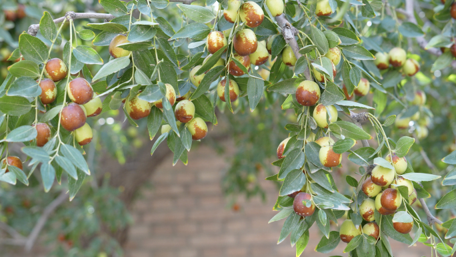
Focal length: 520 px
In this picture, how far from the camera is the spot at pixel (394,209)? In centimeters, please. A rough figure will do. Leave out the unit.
61
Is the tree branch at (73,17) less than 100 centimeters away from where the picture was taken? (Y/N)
Y
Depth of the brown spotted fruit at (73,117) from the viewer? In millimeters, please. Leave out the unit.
568
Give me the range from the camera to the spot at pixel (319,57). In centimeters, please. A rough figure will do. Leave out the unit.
63
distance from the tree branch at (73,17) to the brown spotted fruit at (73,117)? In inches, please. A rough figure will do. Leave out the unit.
6
